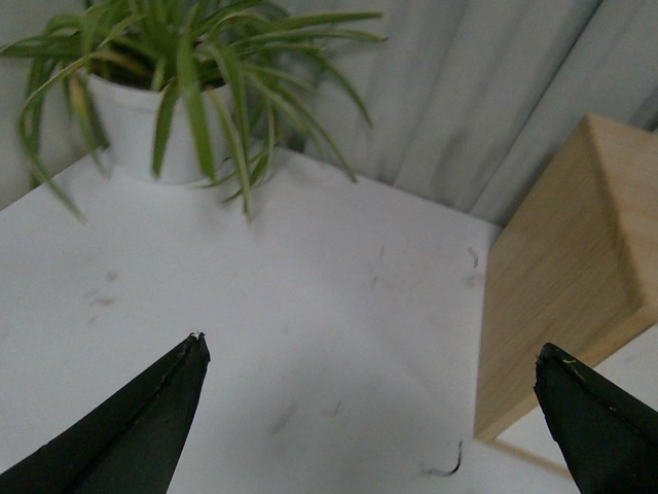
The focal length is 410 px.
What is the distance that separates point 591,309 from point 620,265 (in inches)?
1.28

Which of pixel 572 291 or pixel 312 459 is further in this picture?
pixel 312 459

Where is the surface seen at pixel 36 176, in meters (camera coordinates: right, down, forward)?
(-0.321, -0.084, 0.445)

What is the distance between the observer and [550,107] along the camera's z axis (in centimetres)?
44.9

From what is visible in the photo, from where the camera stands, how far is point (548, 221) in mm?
382

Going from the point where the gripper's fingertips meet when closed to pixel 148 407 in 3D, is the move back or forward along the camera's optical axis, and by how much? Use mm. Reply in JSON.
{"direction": "back", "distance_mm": 28}

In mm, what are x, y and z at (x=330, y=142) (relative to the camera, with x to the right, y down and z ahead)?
(2, -153, 570)

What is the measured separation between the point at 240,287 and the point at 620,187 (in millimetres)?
344

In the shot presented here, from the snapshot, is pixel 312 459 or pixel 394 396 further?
pixel 394 396

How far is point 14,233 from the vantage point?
416 mm

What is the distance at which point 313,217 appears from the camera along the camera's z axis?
1.724 ft

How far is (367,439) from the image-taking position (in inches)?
13.55

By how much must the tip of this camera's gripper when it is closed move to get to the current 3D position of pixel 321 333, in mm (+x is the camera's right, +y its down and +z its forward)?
(-17, 59, 308)

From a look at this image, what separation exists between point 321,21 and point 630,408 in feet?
1.63

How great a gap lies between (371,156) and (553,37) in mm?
256

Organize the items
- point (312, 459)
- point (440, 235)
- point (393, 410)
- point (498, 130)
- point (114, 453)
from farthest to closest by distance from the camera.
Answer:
point (440, 235)
point (498, 130)
point (393, 410)
point (312, 459)
point (114, 453)

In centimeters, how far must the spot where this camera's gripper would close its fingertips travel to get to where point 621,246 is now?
23.3

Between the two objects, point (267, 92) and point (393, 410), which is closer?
point (393, 410)

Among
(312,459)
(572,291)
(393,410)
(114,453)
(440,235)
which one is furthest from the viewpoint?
(440,235)

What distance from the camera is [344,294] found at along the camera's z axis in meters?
0.45

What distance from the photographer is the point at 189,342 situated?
0.306 ft

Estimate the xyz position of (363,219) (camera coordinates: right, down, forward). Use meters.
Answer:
(0.045, -0.044, 0.544)

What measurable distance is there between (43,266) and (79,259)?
0.102 ft

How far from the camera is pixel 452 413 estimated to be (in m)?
0.38

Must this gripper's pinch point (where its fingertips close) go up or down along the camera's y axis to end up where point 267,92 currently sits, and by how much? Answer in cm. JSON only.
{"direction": "up", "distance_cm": 18.9}

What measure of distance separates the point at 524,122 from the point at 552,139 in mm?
37

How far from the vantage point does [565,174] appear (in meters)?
0.38
